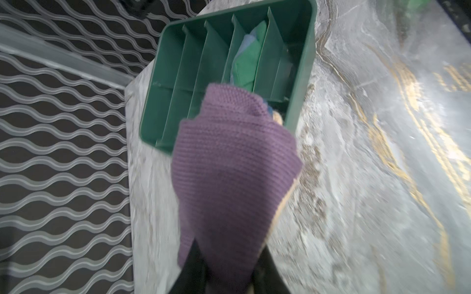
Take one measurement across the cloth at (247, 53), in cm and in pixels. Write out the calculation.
Actual size ≈ 3.4 cm
Endpoints: (237, 51), (259, 56)
Size in the image = √((259 - 237)² + (56 - 51)²) = 23 px
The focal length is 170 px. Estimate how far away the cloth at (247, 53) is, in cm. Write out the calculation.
Depth = focal length · actual size / size in the image = 170 · 3.4 / 23 = 25.1 cm
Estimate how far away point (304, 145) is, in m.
0.252
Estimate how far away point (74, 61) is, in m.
0.503
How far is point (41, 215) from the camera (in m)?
0.378
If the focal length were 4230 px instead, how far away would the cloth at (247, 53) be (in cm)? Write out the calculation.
Depth = focal length · actual size / size in the image = 4230 · 3.4 / 23 = 625.3 cm
